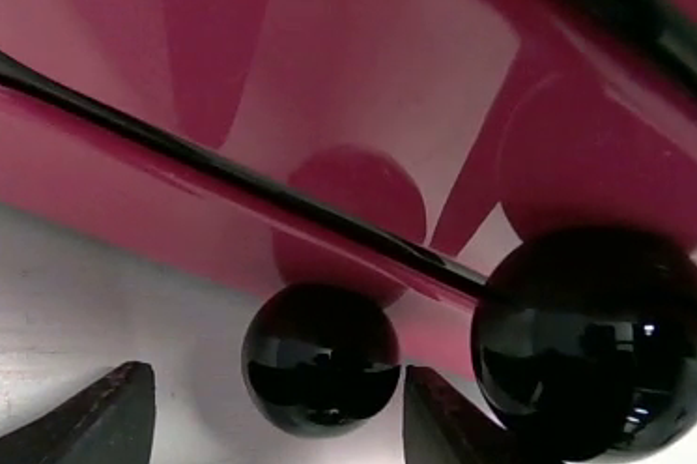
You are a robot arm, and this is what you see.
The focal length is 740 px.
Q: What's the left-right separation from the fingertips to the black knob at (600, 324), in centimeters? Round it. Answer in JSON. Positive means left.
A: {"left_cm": -4}
